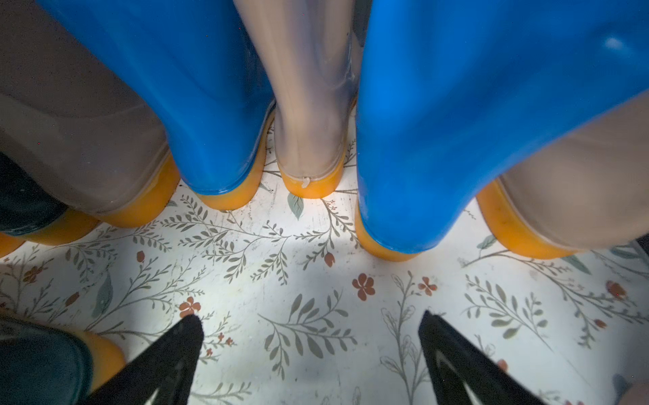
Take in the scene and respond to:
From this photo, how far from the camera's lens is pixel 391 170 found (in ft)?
0.400

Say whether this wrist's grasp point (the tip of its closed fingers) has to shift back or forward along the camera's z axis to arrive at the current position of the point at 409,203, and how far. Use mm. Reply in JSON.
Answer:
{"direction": "forward", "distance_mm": 27}

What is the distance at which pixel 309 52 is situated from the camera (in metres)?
0.111

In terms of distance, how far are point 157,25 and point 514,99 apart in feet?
0.435

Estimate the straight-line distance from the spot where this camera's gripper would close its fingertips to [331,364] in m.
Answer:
0.068

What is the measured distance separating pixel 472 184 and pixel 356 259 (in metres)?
0.102

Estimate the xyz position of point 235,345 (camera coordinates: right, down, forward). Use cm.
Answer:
(-5.2, 9.1, 15.1)

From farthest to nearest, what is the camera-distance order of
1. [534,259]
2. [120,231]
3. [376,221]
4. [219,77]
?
1. [120,231]
2. [534,259]
3. [376,221]
4. [219,77]

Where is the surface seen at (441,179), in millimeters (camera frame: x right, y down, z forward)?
(57, -8, 101)

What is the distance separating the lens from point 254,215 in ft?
0.665

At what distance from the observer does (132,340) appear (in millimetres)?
154

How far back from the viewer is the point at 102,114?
5.86 inches

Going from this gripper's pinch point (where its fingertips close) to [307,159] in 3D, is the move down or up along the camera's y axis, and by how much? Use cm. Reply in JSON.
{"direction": "up", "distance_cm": 7.8}

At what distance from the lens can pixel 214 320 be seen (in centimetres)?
15.9

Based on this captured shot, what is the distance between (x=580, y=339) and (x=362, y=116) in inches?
7.65

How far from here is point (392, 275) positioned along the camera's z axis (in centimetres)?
17.1

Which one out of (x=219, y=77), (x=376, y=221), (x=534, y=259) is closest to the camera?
(x=219, y=77)

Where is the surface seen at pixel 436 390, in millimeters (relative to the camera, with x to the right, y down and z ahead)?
(46, 67, 85)

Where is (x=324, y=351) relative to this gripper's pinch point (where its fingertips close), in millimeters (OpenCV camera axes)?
(6, 42, 52)

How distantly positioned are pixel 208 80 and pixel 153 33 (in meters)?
0.030

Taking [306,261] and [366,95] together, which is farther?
[306,261]

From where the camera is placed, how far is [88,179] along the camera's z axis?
0.510 ft

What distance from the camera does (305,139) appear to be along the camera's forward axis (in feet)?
0.505

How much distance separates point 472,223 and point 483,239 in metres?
0.014

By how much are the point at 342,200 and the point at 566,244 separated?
0.497 ft

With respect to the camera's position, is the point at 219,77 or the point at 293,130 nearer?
the point at 219,77

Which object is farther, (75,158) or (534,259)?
(534,259)
